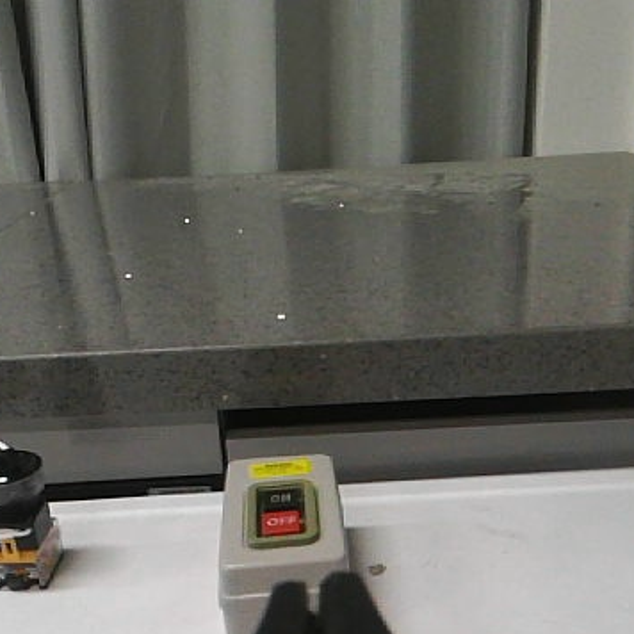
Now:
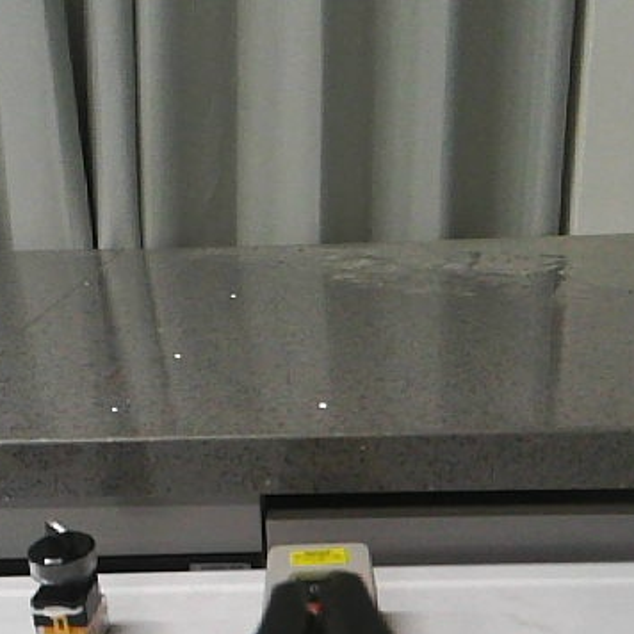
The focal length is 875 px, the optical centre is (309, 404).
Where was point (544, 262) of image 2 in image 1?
[508, 181]
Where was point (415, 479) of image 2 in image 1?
[379, 389]
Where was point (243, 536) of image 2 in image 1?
[202, 459]
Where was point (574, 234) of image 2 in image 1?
[538, 155]
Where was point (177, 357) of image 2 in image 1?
[127, 276]
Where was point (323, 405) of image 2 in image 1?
[281, 316]
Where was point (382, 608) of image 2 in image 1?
[348, 523]
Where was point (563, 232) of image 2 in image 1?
[527, 154]
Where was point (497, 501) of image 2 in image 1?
[465, 411]
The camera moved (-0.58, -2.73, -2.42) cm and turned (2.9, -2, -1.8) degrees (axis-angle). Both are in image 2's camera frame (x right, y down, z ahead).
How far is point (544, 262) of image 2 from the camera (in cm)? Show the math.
Match in image 1: (508, 181)
Lens distortion: small
With the camera's turn undone = (508, 181) rotated by (-2.9, 2, 1.8) degrees = (544, 233)
Disparity in y = 233 - 262 = -29 px
Pixels from centre = 233 - 404 = -171 px
Depth = (focal length * move down - pixels from centre * move ahead) / disparity = (875 * (-2.73) - (-171) * (-2.42)) / (-29) = (-2388.75 - 413.82) / (-29) = -2802.57 / (-29) = 96.6 cm
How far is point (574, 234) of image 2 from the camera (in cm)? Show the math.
Match in image 1: (538, 155)
Lens distortion: small
With the camera's turn undone = (538, 155) rotated by (-2.9, 2, 1.8) degrees = (575, 208)
Disparity in y = 208 - 234 = -26 px
Pixels from centre = 208 - 404 = -196 px
Depth = (focal length * move down - pixels from centre * move ahead) / disparity = (875 * (-2.73) - (-196) * (-2.42)) / (-26) = (-2388.75 - 474.32) / (-26) = -2863.07 / (-26) = 110.1 cm
